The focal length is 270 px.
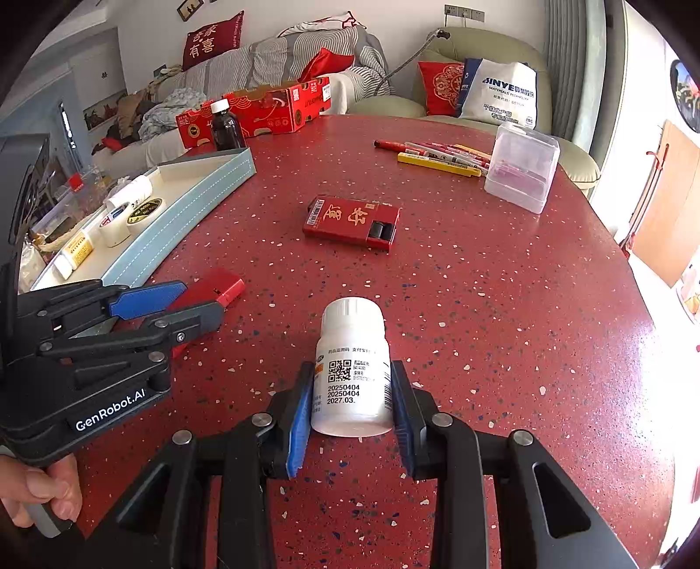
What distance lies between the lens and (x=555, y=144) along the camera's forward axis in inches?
6.97

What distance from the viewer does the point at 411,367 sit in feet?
0.428

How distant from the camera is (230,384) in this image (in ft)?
0.415

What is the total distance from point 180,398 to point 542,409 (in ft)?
0.637

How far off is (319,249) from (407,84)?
1.640m

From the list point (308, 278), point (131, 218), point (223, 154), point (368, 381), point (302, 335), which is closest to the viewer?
point (368, 381)

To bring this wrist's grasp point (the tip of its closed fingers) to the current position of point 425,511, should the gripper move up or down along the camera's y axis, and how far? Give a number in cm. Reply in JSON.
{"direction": "down", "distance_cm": 5.1}

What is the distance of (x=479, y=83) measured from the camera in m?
0.693

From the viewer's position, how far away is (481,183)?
261mm

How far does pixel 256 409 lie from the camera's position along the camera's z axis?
0.118 m

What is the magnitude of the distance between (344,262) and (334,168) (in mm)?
165

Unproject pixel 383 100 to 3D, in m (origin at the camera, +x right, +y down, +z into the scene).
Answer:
(0.119, -0.782, 0.845)

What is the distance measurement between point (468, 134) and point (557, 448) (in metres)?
0.502

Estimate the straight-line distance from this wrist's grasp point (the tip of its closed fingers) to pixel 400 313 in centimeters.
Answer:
4.5

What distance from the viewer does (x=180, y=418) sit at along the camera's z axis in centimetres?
11.2

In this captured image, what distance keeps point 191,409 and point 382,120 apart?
553 mm

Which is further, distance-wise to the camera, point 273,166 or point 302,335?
point 273,166

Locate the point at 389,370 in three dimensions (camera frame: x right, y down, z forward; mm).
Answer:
(15, 28, 105)

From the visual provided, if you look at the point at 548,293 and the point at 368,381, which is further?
the point at 548,293

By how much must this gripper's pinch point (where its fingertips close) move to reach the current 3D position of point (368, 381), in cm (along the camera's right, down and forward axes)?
(0.5, -0.7, -3.5)

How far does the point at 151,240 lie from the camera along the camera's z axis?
0.175 meters

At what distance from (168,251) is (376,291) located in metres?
0.185

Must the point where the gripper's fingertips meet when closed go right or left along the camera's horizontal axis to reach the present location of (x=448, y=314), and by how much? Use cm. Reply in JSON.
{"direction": "right", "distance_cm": 5.4}

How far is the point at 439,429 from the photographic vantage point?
0.070m

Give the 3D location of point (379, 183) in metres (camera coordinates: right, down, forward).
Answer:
(0.027, -0.118, 0.256)

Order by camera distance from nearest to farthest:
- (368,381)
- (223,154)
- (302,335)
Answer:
(368,381)
(302,335)
(223,154)

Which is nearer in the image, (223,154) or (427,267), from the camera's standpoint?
(427,267)
